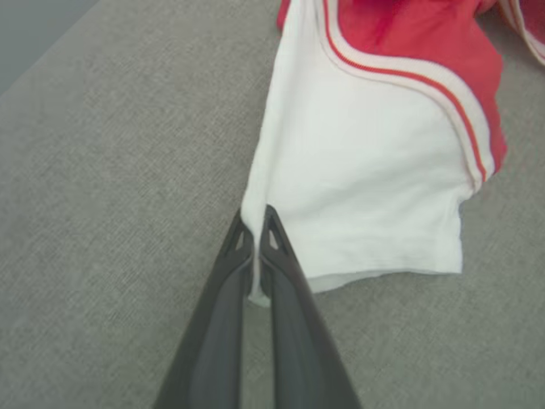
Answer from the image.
Say which is nearer to the lens: the surface at <11, 347> or the surface at <514, 358>.
=> surface at <11, 347>
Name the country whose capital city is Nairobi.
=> Nairobi is the capital of Kenya.
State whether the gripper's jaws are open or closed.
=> The jaws are closed, or very nearly so.
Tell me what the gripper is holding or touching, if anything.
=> It is pinching the edge of a white and red piece of fabric.
Need to know if the spot near <366, 199> is further from the camera than the surface at <58, 177>. (Y/N)
=> N.
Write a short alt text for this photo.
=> A dark two-fingered gripper pinches the edge of a white and red garment lying on a grey textured surface.
How far back from the lens is the surface at <26, 138>, in centimeters? Number only.
=> 17
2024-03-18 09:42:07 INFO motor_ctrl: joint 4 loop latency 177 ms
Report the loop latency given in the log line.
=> The loop latency is 177 ms.
